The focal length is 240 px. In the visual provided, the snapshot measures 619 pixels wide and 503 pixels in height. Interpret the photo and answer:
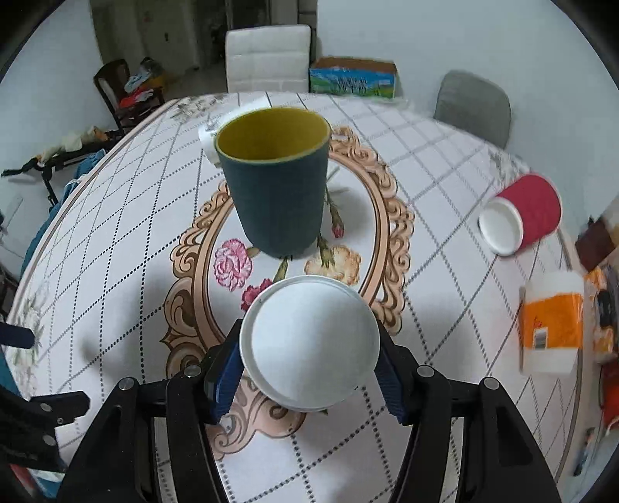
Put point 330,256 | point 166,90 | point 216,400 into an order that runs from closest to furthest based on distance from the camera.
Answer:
1. point 216,400
2. point 330,256
3. point 166,90

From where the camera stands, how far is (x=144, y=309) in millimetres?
195

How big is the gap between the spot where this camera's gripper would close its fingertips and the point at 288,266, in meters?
0.095

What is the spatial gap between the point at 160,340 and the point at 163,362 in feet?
0.069

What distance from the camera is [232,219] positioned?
244mm

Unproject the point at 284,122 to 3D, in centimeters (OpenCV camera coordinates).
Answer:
(-1.9, -11.0, 16.2)

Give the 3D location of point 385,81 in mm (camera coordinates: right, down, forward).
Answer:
(310, -731, 711)

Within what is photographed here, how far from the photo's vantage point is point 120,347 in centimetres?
17.4

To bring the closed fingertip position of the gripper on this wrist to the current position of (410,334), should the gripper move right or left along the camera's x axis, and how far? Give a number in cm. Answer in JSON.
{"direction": "right", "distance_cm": 8.4}

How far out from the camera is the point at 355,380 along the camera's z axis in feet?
0.266

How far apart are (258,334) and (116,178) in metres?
0.442

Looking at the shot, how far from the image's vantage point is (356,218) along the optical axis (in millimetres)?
241

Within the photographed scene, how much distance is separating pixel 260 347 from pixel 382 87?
41.00 inches

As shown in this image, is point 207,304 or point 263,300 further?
point 207,304

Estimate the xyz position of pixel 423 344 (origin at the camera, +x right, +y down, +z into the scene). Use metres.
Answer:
(0.097, 0.068, 0.176)

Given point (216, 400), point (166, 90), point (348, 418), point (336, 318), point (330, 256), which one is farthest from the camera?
point (166, 90)

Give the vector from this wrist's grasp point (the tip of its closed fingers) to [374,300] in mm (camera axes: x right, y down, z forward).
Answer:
(56, -5, 68)

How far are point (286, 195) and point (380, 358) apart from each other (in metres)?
0.113

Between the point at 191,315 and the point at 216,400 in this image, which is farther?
the point at 191,315

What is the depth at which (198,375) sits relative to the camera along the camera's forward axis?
71mm

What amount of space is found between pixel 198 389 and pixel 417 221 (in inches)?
9.86

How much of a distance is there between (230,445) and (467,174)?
1.458 ft

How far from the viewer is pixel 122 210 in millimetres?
266

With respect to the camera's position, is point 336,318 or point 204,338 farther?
point 204,338

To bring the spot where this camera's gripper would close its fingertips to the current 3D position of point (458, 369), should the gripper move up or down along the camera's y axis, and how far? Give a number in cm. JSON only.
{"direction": "down", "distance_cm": 5.6}

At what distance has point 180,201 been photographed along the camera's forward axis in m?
0.264

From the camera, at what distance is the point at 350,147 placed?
0.305 meters
